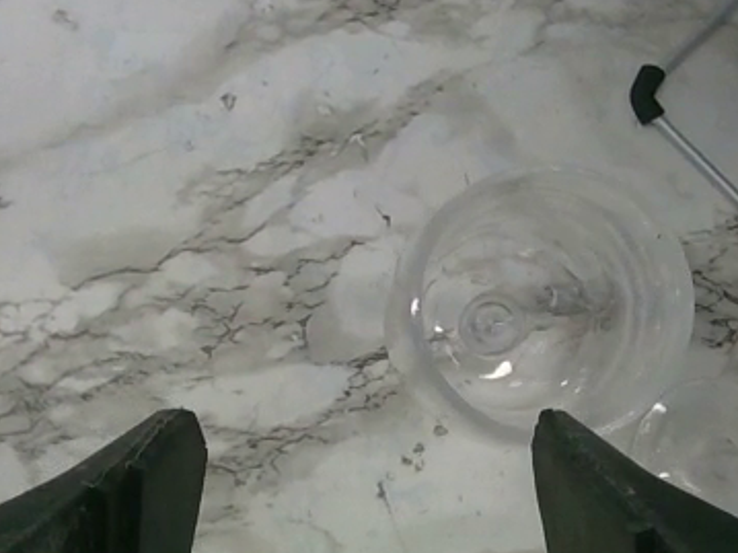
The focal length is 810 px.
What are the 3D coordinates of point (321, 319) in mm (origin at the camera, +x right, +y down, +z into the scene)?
(-20, 19, 341)

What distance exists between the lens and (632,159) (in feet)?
1.138

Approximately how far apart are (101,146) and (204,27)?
6.8 centimetres

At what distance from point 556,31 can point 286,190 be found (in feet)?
0.445

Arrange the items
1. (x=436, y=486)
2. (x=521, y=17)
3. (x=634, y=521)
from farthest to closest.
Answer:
(x=521, y=17), (x=436, y=486), (x=634, y=521)

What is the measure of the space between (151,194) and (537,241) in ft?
0.543

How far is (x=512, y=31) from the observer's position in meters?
0.354

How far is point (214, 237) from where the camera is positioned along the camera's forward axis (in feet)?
1.135

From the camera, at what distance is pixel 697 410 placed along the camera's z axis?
0.334 meters

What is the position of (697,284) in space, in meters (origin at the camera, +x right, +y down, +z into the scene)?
(0.141, 0.004, 0.340)

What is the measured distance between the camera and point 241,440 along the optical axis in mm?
336

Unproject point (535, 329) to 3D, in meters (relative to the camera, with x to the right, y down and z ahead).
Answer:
(0.071, 0.023, 0.339)

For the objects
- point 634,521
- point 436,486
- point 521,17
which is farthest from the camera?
point 521,17

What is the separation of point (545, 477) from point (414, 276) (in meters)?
0.210

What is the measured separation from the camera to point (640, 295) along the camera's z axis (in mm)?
340

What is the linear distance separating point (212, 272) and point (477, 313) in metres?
0.113

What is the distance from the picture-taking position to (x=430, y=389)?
13.23 inches

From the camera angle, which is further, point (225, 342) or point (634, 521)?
point (225, 342)

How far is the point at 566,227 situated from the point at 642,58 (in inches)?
3.22

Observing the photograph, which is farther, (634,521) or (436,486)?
(436,486)

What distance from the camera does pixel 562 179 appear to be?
34.6 cm

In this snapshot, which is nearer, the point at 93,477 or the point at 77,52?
the point at 93,477

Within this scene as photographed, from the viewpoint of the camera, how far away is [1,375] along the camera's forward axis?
341 mm
